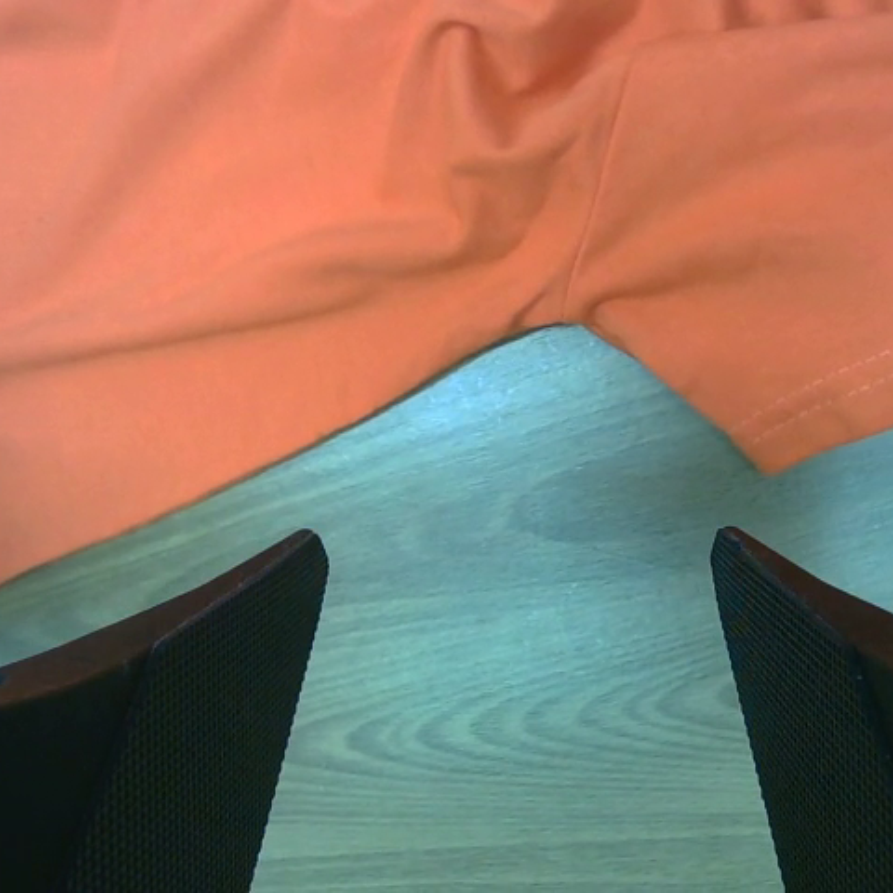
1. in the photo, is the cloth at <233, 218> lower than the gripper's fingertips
No.
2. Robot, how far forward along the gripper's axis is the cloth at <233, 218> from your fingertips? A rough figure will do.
15 cm.
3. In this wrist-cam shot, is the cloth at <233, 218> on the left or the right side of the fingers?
Left.
